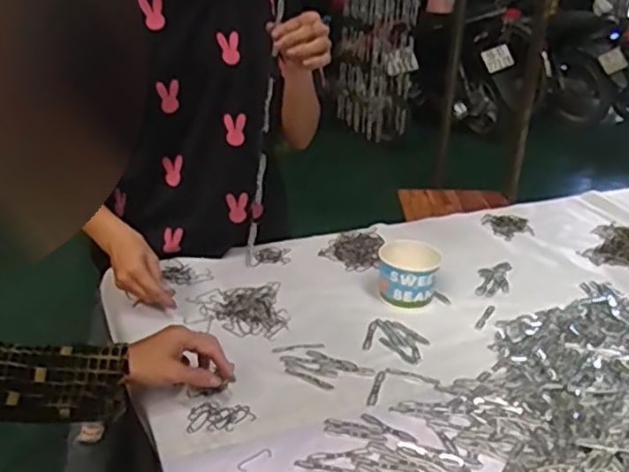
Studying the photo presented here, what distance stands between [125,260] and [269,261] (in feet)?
0.85

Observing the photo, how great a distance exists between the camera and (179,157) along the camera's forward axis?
1.05 m

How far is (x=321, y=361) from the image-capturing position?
2.778 feet

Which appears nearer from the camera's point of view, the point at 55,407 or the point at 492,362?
the point at 55,407

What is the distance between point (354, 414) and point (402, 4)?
130.9 cm

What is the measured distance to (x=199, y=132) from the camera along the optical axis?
3.419 ft

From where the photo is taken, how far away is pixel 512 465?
69.1 centimetres

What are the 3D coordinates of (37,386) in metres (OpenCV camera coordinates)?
(-0.291, 0.158, 0.687)

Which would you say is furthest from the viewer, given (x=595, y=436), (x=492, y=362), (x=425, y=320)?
(x=425, y=320)

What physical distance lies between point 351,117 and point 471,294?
3.539ft

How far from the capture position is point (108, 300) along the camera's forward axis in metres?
1.01

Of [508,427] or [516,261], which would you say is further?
[516,261]

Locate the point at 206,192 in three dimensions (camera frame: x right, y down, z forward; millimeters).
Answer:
(-174, -70, 1052)

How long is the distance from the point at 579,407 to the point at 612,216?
70.4 cm

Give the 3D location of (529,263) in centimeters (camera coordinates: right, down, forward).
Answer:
(36.9, 4.8, 112.2)

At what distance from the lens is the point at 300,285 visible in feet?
3.41

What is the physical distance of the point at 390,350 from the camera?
87.7cm

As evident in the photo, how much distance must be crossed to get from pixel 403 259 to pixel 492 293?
156mm

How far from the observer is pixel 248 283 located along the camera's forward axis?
3.370ft

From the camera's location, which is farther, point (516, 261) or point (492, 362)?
point (516, 261)

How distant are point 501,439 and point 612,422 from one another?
0.385 ft

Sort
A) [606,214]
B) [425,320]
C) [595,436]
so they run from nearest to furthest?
[595,436] → [425,320] → [606,214]

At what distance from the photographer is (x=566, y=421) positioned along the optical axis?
723 mm
